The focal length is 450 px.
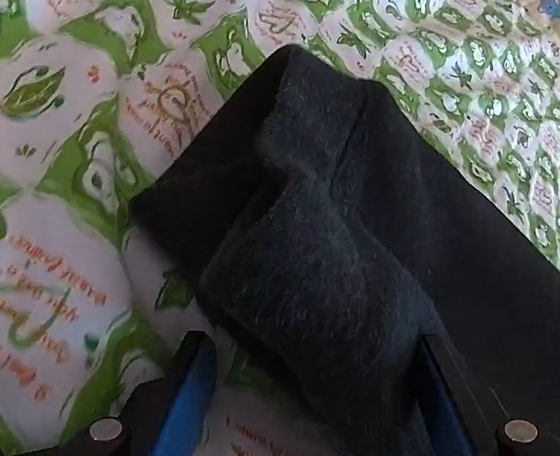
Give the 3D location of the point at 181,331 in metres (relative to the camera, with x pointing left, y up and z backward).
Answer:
(0.027, -0.028, -0.120)

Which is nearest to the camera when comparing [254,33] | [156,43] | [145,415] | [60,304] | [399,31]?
[145,415]

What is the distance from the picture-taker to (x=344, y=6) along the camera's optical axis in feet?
0.871

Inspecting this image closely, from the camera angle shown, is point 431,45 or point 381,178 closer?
point 381,178

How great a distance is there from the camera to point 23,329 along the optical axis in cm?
9.2

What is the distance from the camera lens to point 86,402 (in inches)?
3.64

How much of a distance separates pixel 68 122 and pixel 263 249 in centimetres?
7.4

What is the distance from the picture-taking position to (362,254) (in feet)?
0.376

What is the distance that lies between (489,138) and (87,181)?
0.291m

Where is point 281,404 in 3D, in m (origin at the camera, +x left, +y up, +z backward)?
(0.000, -0.050, -0.123)

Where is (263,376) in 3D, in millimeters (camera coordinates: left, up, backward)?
(5, -43, -125)

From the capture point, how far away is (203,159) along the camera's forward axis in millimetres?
135

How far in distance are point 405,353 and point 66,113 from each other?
118mm

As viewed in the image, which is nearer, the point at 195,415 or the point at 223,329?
the point at 195,415

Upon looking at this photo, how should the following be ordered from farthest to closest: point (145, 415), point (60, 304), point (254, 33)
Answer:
point (254, 33) > point (60, 304) > point (145, 415)

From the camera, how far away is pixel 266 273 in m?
0.103

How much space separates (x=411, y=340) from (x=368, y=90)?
91 millimetres

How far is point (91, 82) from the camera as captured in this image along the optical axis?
13.5 centimetres

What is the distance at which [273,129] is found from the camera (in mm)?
124

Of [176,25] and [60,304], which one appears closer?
[60,304]

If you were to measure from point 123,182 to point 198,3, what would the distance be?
0.349ft

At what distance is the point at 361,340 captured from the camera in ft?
0.334

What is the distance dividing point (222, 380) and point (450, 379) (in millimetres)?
61
